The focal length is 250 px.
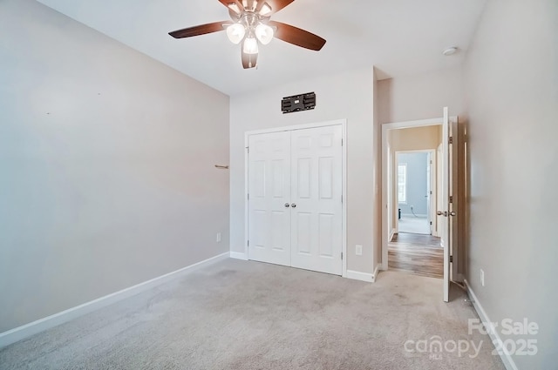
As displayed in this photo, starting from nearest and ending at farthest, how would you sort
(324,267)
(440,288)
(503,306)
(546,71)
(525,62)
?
(546,71), (525,62), (503,306), (440,288), (324,267)

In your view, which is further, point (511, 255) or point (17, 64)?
point (17, 64)

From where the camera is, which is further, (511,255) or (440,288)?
(440,288)

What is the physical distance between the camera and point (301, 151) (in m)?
3.51

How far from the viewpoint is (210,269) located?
11.4ft

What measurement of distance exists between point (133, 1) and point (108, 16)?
377 millimetres

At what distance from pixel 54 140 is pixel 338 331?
2.86m

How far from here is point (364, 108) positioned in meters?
3.10

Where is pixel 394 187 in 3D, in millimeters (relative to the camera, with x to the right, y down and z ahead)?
(2881, 65, 6156)

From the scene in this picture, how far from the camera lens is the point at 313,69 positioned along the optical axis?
3.15 meters

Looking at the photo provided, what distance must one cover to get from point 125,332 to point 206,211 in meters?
1.82

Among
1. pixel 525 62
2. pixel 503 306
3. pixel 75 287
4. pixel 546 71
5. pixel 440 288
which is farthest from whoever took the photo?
pixel 440 288

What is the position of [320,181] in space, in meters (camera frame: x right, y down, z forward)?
(0.57, -0.05, 3.38)

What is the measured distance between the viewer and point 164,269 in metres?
3.02

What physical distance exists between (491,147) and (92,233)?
354 cm

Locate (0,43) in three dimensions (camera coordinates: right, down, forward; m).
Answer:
(-2.06, -1.05, 1.83)

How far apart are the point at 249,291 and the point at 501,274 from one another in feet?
7.28

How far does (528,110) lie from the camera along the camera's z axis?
1.34 m

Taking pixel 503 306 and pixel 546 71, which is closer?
pixel 546 71

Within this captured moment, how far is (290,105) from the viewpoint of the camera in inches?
140

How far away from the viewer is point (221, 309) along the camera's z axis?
2.35 meters

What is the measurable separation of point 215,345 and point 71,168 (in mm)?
1962

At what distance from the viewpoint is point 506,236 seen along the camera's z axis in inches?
64.4
